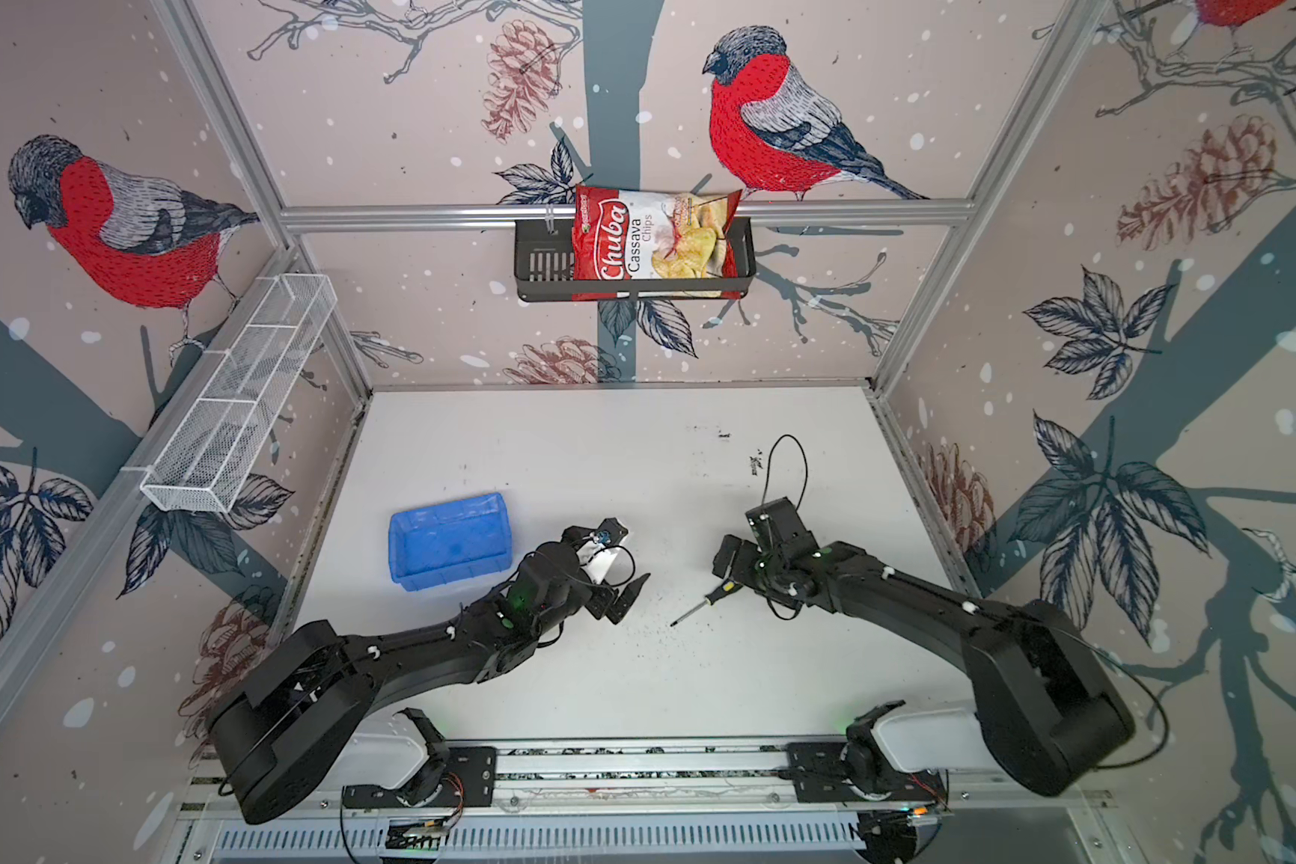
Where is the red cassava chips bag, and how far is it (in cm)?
(619, 233), 89.0 cm
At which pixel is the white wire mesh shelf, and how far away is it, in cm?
(213, 451), 72.6 cm
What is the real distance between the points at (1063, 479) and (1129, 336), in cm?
21.6
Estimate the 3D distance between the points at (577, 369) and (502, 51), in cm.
62.3
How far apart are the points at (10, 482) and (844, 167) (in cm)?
117.3
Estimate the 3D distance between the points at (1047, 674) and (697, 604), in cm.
48.3
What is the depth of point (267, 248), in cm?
95.6
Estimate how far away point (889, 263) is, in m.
1.049
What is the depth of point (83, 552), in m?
0.570
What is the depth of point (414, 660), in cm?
51.5
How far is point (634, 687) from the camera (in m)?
0.831
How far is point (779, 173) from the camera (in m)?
0.930
